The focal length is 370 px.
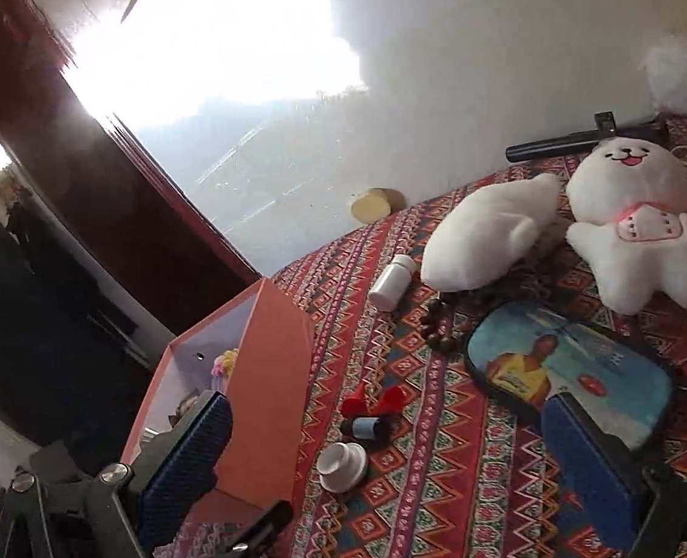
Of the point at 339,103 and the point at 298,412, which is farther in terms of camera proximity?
the point at 339,103

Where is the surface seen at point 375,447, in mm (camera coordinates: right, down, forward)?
(32, 180, 369)

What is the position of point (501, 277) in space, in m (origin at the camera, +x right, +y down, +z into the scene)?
(0.175, -0.002, 0.389)

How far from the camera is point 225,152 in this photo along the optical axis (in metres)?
0.877

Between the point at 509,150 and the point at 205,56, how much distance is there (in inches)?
26.59

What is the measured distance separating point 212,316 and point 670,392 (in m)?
0.640

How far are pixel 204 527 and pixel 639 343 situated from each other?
0.583m

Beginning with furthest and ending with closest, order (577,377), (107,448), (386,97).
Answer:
(107,448) > (386,97) > (577,377)

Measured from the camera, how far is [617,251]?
259 millimetres

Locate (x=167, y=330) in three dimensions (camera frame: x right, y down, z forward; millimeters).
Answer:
(-933, 263, 1801)

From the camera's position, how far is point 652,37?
0.357m

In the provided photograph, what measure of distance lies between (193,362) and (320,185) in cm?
48.3

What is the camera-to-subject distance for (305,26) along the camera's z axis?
591 millimetres

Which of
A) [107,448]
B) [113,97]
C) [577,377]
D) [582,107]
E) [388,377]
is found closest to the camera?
[577,377]

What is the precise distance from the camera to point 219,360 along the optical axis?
20.82 inches

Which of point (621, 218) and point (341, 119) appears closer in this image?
point (621, 218)

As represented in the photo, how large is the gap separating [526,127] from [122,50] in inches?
38.84

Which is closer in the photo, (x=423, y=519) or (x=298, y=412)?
(x=423, y=519)

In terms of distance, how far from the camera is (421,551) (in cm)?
24.8

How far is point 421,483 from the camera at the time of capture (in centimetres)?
30.2

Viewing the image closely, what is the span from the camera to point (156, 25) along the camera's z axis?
65.2cm

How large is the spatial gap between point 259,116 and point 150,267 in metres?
0.940

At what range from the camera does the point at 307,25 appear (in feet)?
1.931
